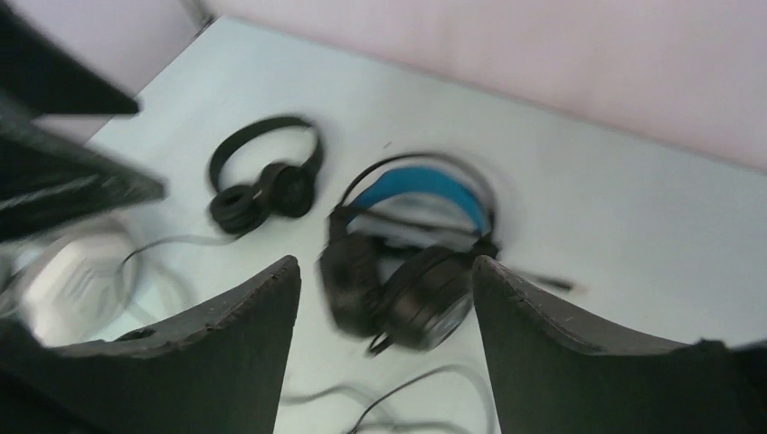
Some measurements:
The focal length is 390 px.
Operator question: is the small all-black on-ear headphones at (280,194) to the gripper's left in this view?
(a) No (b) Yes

(b) Yes

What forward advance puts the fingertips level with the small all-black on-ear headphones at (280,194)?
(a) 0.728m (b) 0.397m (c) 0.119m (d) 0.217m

(d) 0.217m

